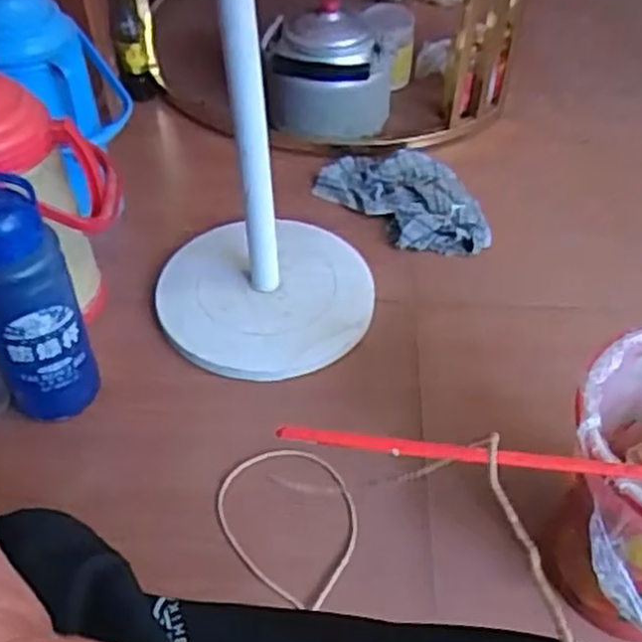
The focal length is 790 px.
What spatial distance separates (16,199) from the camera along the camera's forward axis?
808 millimetres

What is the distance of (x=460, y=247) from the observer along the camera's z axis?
1198 millimetres

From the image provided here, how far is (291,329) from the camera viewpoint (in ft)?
3.48

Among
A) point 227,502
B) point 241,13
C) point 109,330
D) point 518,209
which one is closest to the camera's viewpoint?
point 241,13

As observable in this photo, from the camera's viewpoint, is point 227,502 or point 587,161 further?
point 587,161

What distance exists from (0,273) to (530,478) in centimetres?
57.7

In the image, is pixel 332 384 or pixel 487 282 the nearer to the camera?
pixel 332 384

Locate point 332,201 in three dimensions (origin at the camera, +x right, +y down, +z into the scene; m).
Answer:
(0.020, -0.189, 1.282)

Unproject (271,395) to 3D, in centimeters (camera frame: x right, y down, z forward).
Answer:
(-6.2, 9.7, 100.7)

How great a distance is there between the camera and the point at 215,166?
132.4 centimetres

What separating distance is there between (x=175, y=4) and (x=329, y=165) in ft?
1.99

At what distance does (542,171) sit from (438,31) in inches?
20.03

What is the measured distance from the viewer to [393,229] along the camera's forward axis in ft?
4.04

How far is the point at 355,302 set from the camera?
3.588ft

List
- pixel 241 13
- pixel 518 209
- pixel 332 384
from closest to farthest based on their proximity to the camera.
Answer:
pixel 241 13 < pixel 332 384 < pixel 518 209

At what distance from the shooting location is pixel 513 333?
1079mm

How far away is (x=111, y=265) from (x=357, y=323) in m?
0.38

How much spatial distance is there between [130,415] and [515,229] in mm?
682

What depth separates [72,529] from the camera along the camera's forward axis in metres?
0.39

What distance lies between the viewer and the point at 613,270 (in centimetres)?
117.4

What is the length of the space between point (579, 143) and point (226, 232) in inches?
26.68

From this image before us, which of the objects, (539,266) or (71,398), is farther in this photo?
(539,266)

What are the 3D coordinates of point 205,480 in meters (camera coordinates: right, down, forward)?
(-0.135, 0.189, 0.920)
